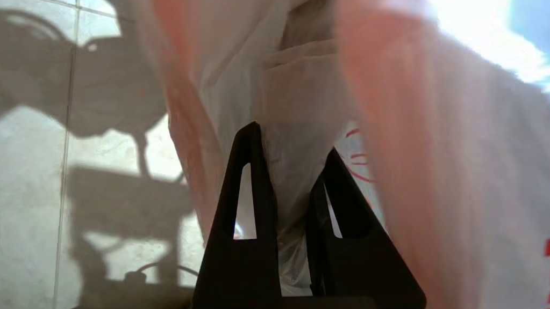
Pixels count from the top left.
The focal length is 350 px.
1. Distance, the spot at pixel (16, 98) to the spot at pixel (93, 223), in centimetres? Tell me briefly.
Somewhere around 16.6 cm.
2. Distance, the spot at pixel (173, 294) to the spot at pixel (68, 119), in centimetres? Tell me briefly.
Somewhere around 27.9 cm.
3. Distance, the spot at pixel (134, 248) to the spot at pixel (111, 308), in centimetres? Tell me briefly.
Somewhere around 11.1 cm.
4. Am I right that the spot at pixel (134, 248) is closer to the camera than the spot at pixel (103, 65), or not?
No.
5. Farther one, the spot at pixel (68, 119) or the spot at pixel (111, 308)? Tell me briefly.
That would be the spot at pixel (111, 308).
